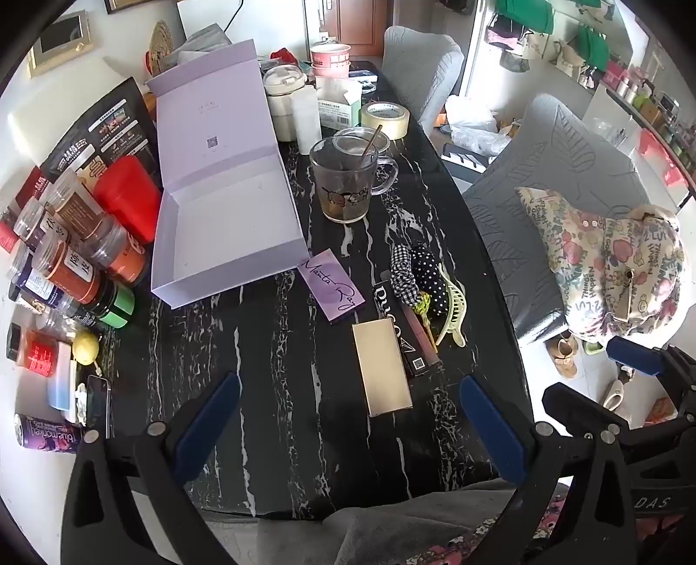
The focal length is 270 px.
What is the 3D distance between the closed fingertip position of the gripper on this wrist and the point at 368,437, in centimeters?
19.0

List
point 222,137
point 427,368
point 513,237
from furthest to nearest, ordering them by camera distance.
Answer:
1. point 513,237
2. point 222,137
3. point 427,368

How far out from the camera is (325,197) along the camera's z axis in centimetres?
34.3

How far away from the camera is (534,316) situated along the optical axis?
1.342ft

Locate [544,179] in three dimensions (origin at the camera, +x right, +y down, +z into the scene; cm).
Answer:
(38.8, -22.6, 38.1)

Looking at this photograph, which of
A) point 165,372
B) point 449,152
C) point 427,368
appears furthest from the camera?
point 449,152

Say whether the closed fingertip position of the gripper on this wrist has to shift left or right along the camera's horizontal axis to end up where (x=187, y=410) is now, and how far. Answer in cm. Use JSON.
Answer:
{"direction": "left", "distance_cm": 5.4}

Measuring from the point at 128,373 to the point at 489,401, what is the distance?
449 mm

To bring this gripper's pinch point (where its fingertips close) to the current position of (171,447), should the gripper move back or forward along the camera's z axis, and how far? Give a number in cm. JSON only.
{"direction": "back", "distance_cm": 7.5}

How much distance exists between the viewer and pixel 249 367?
30.5cm

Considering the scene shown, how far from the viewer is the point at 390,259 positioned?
14.31 inches

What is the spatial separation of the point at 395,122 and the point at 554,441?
21.92 inches

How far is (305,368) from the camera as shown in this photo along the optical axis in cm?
30.5

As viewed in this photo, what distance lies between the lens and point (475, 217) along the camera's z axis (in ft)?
1.82

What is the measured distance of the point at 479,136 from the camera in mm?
1439

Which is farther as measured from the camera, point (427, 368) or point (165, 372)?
point (165, 372)

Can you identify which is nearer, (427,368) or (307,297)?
(427,368)

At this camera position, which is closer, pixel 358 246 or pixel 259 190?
pixel 358 246

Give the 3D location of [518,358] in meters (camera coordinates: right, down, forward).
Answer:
(0.234, 0.087, 0.302)

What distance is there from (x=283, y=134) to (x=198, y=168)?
0.616 feet

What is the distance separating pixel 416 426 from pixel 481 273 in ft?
0.76

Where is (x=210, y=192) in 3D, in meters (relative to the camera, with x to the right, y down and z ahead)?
(-0.254, -0.190, 0.428)

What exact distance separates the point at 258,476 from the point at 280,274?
0.867 feet

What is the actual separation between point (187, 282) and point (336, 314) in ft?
0.65

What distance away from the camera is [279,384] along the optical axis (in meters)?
0.30

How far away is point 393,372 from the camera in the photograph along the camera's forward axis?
0.26 meters

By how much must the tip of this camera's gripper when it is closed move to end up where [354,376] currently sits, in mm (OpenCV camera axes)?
(9, 60, 169)
